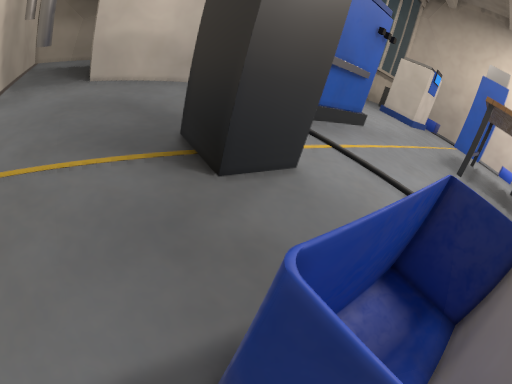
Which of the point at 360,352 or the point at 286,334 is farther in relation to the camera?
the point at 286,334

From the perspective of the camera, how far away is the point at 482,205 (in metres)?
0.405

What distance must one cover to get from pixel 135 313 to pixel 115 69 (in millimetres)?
1844

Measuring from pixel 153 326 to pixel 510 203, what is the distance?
3.720m

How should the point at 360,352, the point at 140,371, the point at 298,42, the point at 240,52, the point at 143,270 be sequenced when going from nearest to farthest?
the point at 360,352 → the point at 140,371 → the point at 143,270 → the point at 240,52 → the point at 298,42

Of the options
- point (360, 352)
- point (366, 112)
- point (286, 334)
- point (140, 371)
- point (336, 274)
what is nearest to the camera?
point (360, 352)

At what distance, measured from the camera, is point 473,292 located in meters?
0.421

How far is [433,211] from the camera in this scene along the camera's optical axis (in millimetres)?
504

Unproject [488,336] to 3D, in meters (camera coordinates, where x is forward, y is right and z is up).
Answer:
(0.252, 0.390, -0.243)

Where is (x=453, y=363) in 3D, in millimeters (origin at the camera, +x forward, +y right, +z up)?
(296, 365, -317)

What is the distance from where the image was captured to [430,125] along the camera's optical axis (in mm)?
5178

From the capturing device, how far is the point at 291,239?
2.050ft

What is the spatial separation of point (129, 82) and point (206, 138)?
4.208ft

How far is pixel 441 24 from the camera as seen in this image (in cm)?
511.1

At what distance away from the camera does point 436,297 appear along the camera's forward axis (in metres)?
0.503

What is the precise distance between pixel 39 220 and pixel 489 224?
1004 millimetres

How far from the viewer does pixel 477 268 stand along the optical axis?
416mm

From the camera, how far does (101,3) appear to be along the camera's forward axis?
1.196 m

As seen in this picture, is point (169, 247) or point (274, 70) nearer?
point (169, 247)

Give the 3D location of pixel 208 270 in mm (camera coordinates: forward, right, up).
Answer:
(481, -93, -154)

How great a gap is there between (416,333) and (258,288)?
1.225 feet

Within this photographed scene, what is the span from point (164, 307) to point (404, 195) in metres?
1.125

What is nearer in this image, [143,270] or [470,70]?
[143,270]
